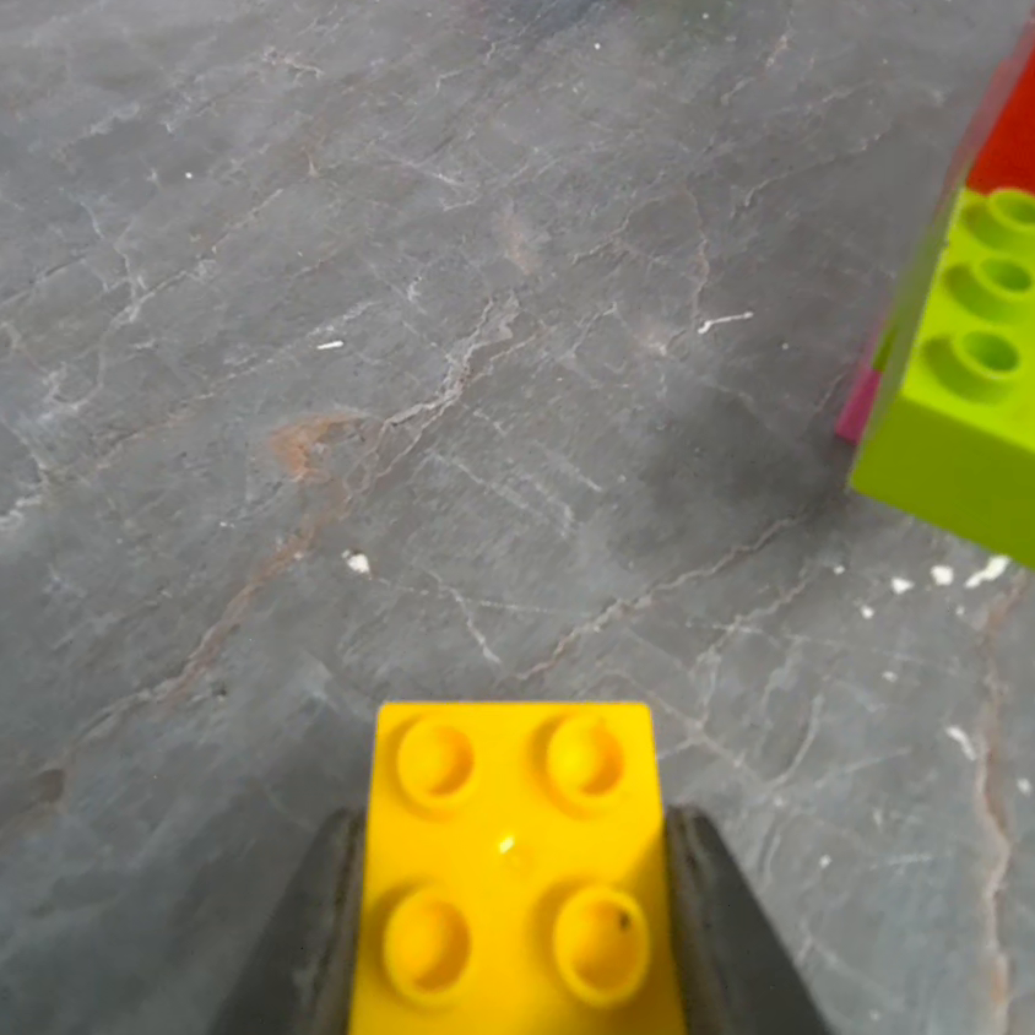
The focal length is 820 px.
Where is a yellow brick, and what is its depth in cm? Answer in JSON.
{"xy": [515, 959], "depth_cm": 8.0}
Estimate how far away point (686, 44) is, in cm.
27.6
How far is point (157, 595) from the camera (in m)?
0.14
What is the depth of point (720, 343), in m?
0.19
